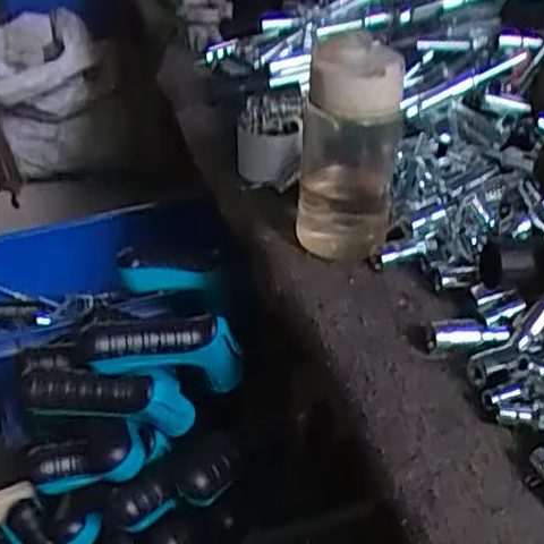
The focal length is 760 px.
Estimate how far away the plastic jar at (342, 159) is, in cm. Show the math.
Edge pixels: (358, 30), (342, 260)
Actual span: about 17.0 cm
Span in the image = sqrt((358 - 342)^2 + (260 - 30)^2) = 231 px
Depth = focal length * actual span / span in the image = 760 * 17.0 / 231 = 55.9 cm
